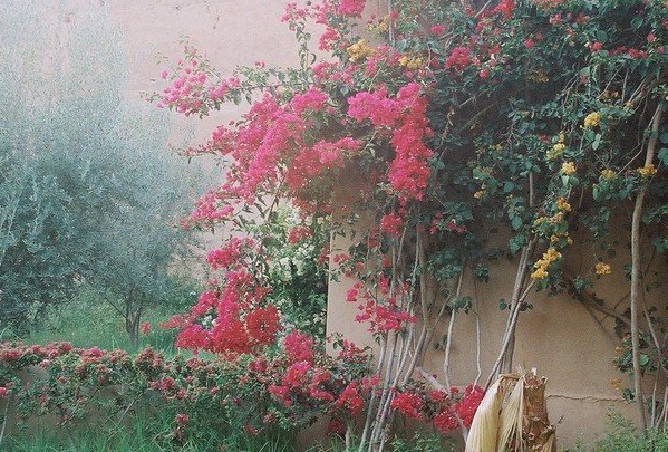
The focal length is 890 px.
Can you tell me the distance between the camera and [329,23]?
4973mm

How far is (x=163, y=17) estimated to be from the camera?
9.92 m

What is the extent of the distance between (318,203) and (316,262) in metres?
0.84

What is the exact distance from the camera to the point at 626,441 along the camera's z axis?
4028 millimetres

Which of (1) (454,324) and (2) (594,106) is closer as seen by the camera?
(2) (594,106)

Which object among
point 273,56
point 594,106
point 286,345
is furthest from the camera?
point 273,56

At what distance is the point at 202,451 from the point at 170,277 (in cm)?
368

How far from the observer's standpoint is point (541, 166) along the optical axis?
4289 mm

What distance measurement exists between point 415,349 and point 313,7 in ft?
6.68

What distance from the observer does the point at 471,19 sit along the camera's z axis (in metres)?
4.55

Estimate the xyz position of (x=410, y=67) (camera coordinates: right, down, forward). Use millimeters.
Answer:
(387, -792, 4480)

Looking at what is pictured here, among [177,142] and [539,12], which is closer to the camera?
[539,12]

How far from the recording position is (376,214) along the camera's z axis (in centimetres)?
478

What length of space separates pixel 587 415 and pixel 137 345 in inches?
161

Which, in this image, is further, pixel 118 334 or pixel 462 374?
pixel 118 334

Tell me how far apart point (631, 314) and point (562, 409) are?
0.70 m

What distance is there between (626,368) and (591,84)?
145 centimetres

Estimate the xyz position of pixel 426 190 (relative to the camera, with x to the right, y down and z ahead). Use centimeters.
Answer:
(47, -18, 448)

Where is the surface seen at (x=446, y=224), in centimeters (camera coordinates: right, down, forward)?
(56, -1, 443)

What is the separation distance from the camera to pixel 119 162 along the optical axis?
746 cm

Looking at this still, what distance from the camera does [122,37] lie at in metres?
9.09

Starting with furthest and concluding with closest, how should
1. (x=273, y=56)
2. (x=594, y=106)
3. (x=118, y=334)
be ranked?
1. (x=273, y=56)
2. (x=118, y=334)
3. (x=594, y=106)

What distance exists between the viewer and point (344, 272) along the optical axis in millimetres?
4918
